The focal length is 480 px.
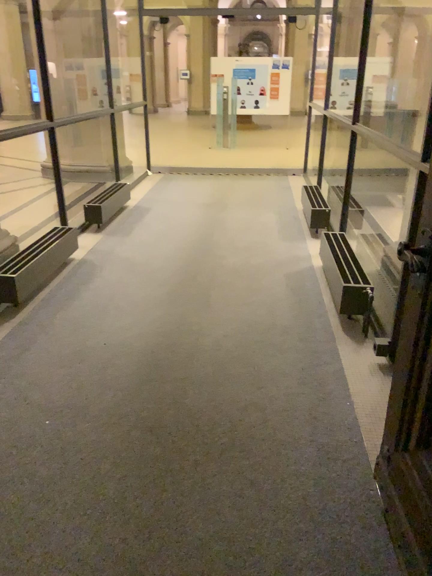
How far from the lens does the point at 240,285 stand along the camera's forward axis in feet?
12.5

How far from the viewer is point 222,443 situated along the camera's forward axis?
2.18 meters

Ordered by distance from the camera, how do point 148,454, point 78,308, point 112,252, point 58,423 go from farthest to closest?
point 112,252
point 78,308
point 58,423
point 148,454

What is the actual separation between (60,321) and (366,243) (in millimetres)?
2810

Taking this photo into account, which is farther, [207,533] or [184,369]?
[184,369]

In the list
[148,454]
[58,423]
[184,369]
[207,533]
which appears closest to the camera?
[207,533]

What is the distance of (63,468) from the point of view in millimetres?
2035

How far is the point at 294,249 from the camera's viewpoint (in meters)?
4.54

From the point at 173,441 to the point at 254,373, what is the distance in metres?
0.69

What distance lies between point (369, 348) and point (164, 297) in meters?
1.53

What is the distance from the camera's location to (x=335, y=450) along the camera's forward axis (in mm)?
2139

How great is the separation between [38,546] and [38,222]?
11.6 feet

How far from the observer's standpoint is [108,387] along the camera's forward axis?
2578 millimetres

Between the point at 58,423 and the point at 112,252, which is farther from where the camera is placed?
the point at 112,252

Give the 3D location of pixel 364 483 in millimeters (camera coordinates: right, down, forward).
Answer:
(612, 827, 1957)

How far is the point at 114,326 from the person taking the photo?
3215 millimetres

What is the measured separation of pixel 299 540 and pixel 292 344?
139 cm

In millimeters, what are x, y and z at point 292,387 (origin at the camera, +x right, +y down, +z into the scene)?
(418, 569, 2582)

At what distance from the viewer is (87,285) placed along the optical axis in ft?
12.6

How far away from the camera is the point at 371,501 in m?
1.88

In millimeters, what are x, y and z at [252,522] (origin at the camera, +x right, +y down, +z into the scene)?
(139, 903, 1795)

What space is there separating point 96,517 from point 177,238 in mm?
3317

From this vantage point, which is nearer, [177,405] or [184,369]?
[177,405]
